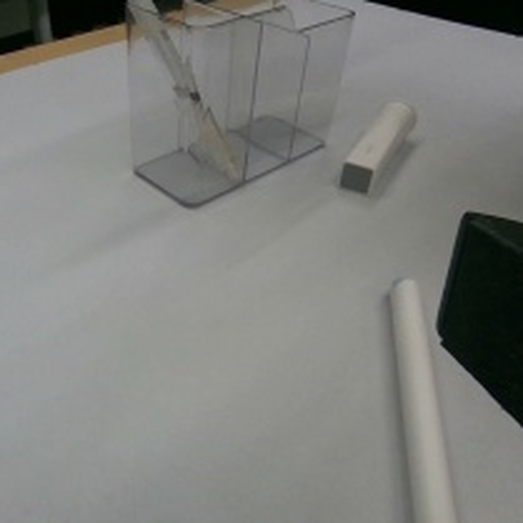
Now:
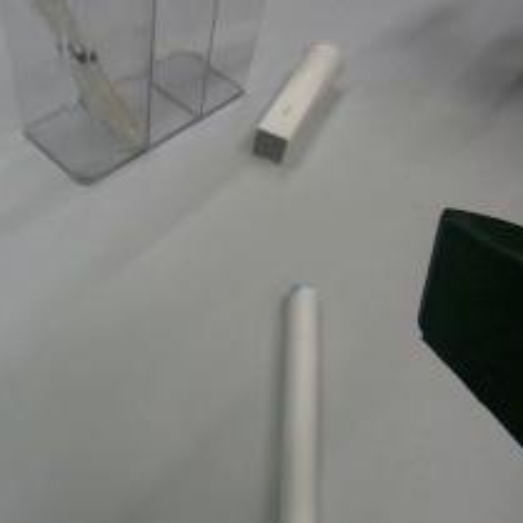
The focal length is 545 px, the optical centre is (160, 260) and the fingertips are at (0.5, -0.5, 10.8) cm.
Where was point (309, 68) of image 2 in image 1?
[385, 118]
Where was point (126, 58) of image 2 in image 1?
[230, 100]
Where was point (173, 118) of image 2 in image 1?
[266, 161]
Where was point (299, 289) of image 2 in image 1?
[400, 281]
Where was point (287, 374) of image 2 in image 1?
[398, 350]
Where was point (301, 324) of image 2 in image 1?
[407, 308]
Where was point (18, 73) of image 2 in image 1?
[133, 122]
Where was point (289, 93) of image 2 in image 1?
[370, 136]
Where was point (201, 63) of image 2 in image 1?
[288, 125]
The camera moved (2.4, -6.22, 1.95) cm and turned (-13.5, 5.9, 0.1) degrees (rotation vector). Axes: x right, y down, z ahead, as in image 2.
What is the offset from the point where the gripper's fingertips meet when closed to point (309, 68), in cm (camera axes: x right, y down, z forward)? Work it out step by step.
In image 1: (385, 118)
Lens distortion: small
Without the rotation = (385, 118) rotated by (13.5, -5.9, -0.1) degrees = (339, -23)
Shift in y = -23 - 68 = -91 px
Pixels from centre = -23 - 260 = -283 px
Depth = (focal length * move down - pixels from centre * move ahead) / shift = (545 * (-6.22) - (-283) * 1.95) / (-91) = (-3389.9 - (-551.85)) / (-91) = -2838.05 / (-91) = 31.2 cm
Right of the camera = (x - centre x) * depth / focal length = (309 - 160) * 31.2 / 545 = 8.5 cm
Down from the camera = (y - centre y) * depth / focal length = (68 - 260) * 31.2 / 545 = -11.0 cm
Offset = (right, down, depth) - fingertips = (8.5, -11.0, 31.2) - (0.5, -0.5, 10.8) = (8.0, -10.5, 20.4) cm
Between the fingers? no
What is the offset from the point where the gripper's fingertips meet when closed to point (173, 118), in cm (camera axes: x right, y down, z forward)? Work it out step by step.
In image 1: (266, 161)
Lens distortion: small
Without the rotation = (266, 161) rotated by (13.5, -5.9, -0.1) degrees = (214, 22)
Shift in y = 22 - 118 = -96 px
Pixels from centre = 22 - 260 = -238 px
Depth = (focal length * move down - pixels from centre * move ahead) / shift = (545 * (-6.22) - (-238) * 1.95) / (-96) = (-3389.9 - (-464.1)) / (-96) = -2925.8 / (-96) = 30.5 cm
Right of the camera = (x - centre x) * depth / focal length = (173 - 160) * 30.5 / 545 = 0.7 cm
Down from the camera = (y - centre y) * depth / focal length = (118 - 260) * 30.5 / 545 = -7.9 cm
Offset = (right, down, depth) - fingertips = (0.7, -7.9, 30.5) - (0.5, -0.5, 10.8) = (0.2, -7.4, 19.7) cm
Between the fingers? no
